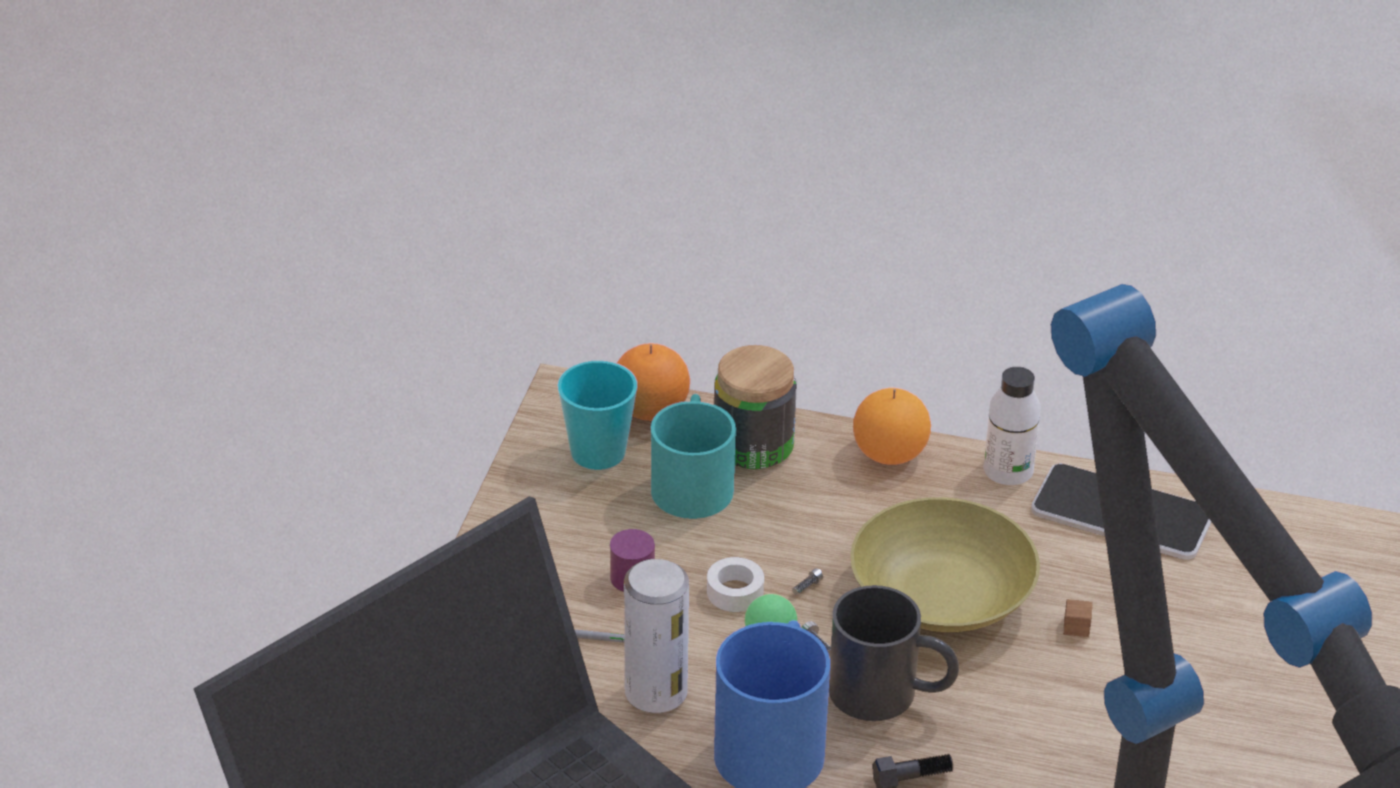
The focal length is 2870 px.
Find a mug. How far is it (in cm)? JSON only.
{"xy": [692, 459], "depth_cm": 255.5}
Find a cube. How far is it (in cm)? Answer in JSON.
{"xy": [1077, 618], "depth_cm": 247.5}
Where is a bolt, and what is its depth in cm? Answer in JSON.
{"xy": [808, 581], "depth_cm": 252.5}
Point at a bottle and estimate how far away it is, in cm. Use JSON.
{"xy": [1012, 428], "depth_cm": 259.9}
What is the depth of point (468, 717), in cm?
231.0
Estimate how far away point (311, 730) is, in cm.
221.6
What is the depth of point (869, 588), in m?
2.41
